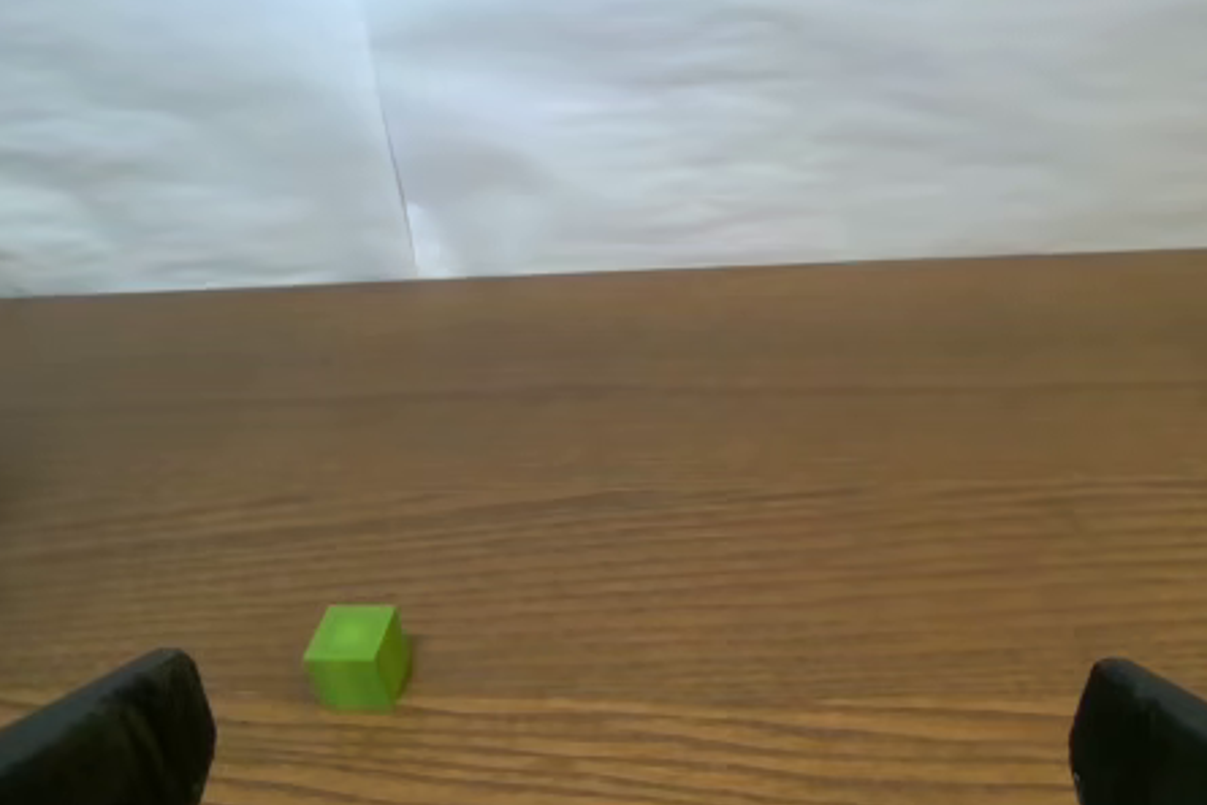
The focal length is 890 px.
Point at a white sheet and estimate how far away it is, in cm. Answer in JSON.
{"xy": [77, 112], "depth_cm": 61.1}
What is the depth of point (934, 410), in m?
0.457
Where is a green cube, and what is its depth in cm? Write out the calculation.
Position in the image: (359, 651)
Opposite edges: (305, 657), (408, 657)
Apparent size = 408 - 305 = 103 px
True size: about 3.5 cm
Distance = focal length * true size / apparent size = 890 * 3.5 / 103 = 30.2 cm
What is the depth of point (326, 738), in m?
0.308
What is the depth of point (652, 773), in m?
0.287
